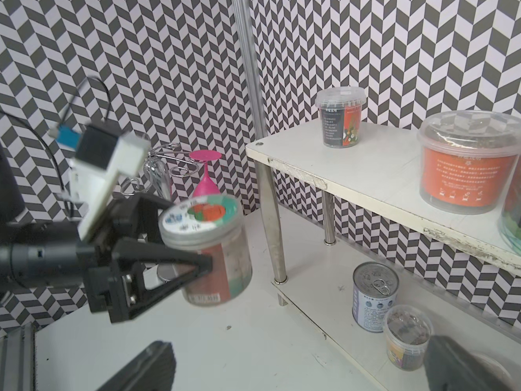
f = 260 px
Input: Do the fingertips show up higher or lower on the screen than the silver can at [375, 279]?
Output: lower
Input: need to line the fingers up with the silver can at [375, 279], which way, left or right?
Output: right
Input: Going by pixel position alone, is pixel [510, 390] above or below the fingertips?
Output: below
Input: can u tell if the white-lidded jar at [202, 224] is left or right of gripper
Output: left
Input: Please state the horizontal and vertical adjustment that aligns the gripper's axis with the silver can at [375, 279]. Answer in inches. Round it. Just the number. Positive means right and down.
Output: [6, 9]
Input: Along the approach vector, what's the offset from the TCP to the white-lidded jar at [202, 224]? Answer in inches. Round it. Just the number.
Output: 6
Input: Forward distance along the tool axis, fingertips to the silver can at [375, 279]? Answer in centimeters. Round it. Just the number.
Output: 27
